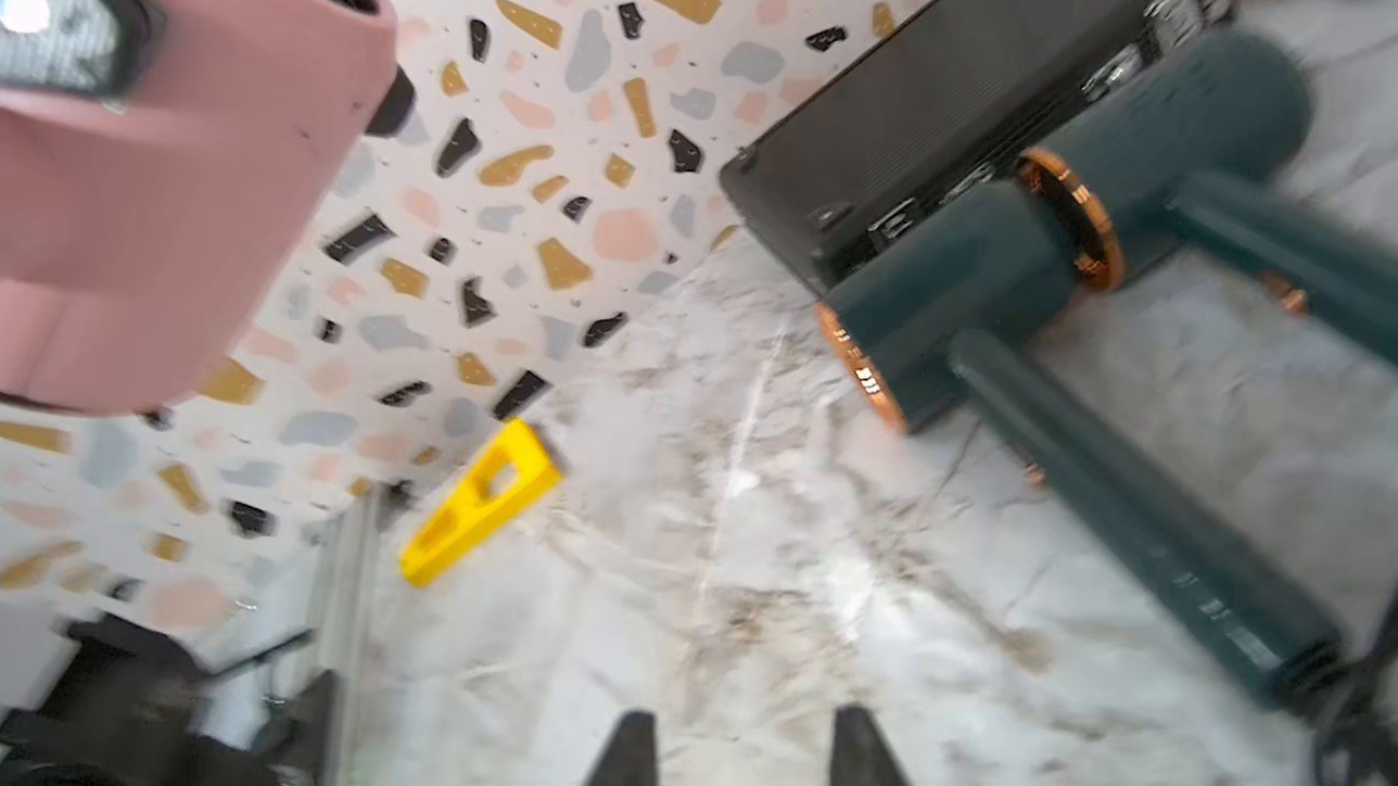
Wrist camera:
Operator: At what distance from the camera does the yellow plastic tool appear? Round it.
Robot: 0.52 m
